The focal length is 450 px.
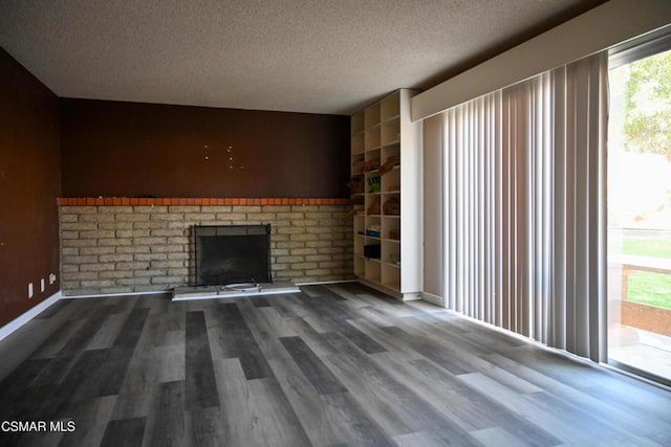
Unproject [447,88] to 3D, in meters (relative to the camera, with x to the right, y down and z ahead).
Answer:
(1.09, -1.32, 4.38)

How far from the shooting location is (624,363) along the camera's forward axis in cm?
281

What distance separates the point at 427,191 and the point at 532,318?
1964mm

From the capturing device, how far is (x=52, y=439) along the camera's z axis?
6.77 ft

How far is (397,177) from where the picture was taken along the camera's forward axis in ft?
17.8

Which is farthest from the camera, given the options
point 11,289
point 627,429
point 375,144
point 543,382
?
point 375,144

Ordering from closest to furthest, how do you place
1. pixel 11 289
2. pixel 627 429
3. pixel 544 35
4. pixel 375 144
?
1. pixel 627 429
2. pixel 544 35
3. pixel 11 289
4. pixel 375 144

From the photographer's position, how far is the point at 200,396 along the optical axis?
2.53 meters

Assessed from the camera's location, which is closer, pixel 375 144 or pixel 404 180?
pixel 404 180

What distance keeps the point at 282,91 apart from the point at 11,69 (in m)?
2.56

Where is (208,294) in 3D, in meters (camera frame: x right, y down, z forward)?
(-1.52, 0.85, 5.37)

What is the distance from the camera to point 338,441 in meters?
2.04

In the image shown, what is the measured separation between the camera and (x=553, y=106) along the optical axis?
3219 millimetres

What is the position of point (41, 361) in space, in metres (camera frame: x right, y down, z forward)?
(-2.02, 0.95, 3.10)

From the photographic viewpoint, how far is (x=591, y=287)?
2.92 m

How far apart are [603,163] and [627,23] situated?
82 cm

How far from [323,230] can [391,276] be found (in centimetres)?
128

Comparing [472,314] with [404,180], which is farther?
[404,180]

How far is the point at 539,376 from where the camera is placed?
2781mm

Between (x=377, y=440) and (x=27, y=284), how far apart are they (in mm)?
3817

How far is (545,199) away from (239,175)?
13.2 feet

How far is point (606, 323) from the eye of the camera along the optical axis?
9.44 ft

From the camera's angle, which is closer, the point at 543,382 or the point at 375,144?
the point at 543,382
